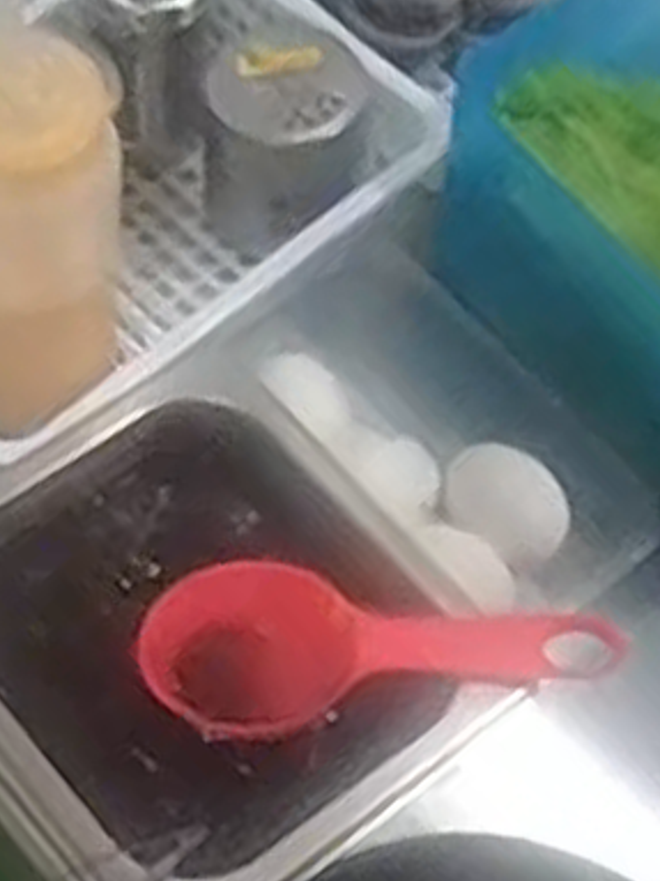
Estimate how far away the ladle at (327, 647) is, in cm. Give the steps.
Opposite edges: (135, 650), (627, 650)
Physical span: about 16.5 cm
Apparent span = 627 - 135 = 492 px
Focal length: about 1650 px
Depth = focal length * physical span / apparent span = 1650 * 16.5 / 492 = 55.3 cm
